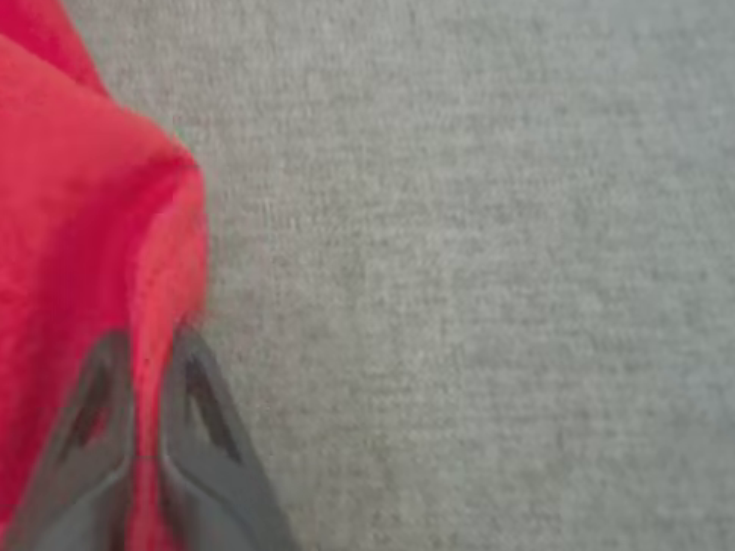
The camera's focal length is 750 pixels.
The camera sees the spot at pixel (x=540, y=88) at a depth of 0.140 metres.
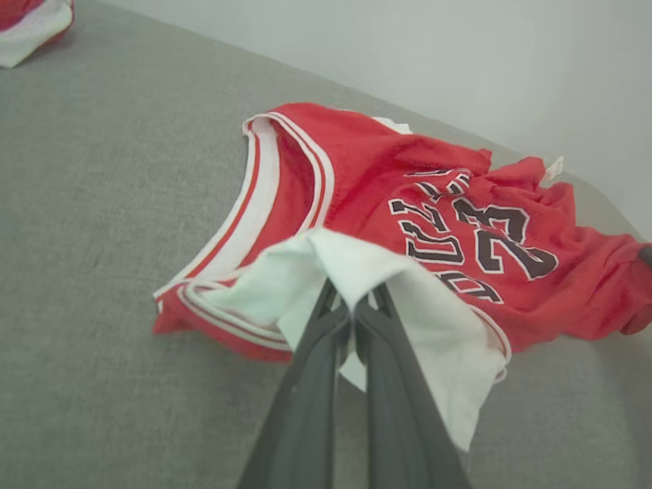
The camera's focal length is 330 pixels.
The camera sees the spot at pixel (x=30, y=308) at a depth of 0.146 metres.
